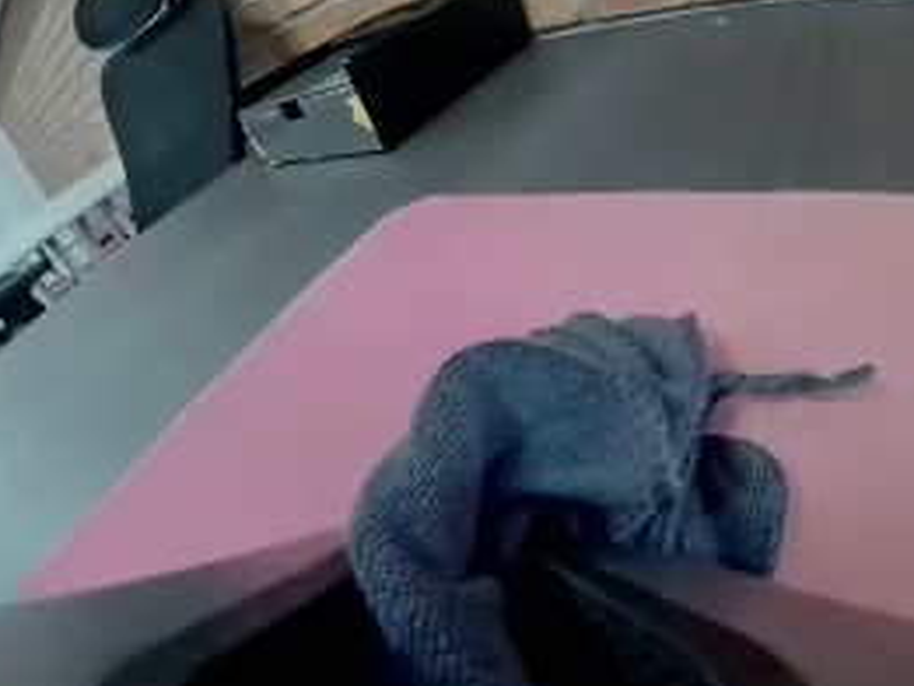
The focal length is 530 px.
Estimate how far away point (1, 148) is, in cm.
306.0
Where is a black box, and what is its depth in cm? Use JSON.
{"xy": [369, 89], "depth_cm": 39.0}
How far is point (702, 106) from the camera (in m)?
0.275
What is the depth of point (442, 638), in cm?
7.8
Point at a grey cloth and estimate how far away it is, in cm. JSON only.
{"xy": [579, 425], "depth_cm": 10.4}
